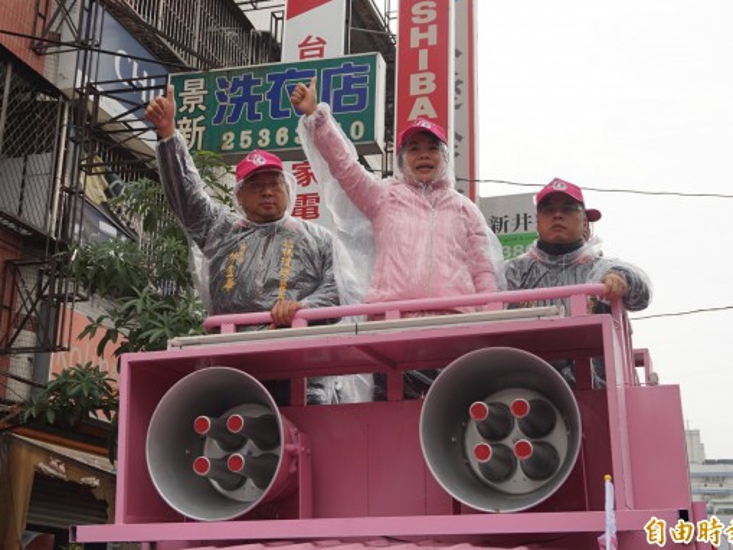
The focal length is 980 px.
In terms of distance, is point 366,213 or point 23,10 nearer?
point 366,213

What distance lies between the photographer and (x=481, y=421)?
349cm

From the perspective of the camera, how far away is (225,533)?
3430 millimetres

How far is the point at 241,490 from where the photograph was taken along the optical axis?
3.79 meters

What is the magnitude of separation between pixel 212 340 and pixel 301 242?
1.08m

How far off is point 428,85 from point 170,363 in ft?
22.9

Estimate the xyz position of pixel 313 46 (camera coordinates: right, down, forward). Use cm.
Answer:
(-61, -262, 1122)

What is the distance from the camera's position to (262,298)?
4595mm

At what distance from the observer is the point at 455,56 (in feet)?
38.8

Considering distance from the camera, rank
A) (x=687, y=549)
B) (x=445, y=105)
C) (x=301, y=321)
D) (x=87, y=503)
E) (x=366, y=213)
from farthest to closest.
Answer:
1. (x=87, y=503)
2. (x=445, y=105)
3. (x=366, y=213)
4. (x=301, y=321)
5. (x=687, y=549)

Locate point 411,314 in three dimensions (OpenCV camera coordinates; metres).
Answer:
(0.19, 0.17, 4.15)

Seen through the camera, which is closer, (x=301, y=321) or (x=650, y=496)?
(x=650, y=496)

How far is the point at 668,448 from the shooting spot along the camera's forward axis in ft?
10.9

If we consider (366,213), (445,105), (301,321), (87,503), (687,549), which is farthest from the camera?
(87,503)

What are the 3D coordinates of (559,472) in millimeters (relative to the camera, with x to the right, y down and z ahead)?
(667, 685, 3406)

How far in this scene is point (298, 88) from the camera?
4571 millimetres

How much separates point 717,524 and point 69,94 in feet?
32.5

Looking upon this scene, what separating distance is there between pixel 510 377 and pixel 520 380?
0.04 metres

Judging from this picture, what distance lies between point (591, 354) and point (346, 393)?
1.17 m

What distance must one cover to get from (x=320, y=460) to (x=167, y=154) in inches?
71.7

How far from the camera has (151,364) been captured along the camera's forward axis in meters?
3.84

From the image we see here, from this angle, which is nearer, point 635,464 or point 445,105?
point 635,464

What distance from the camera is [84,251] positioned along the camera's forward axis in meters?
7.61
